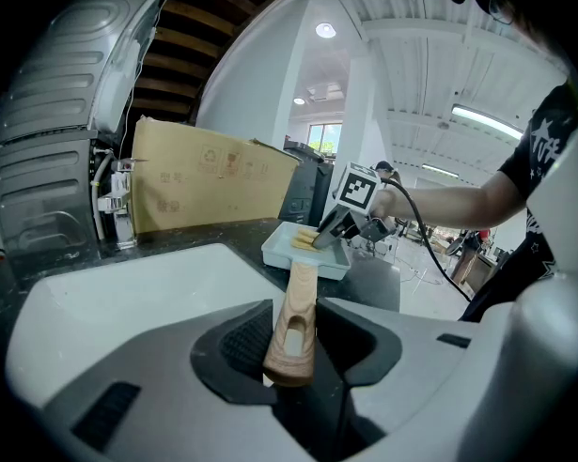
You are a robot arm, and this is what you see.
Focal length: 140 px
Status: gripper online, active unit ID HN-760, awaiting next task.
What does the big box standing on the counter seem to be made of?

Cardboard

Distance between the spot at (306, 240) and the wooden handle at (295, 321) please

The Euclidean distance from the spot at (306, 240) to the wooden handle at (295, 321) measures 23.7 centimeters.

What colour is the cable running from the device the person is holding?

The cable is black.

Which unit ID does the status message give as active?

The active unit ID is HN-760.

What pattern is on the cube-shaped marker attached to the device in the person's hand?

It has a black and white pattern of squares, like a printed code.

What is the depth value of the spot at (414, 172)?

The spot at (414, 172) has a depth from the camera of 286.4 centimeters.

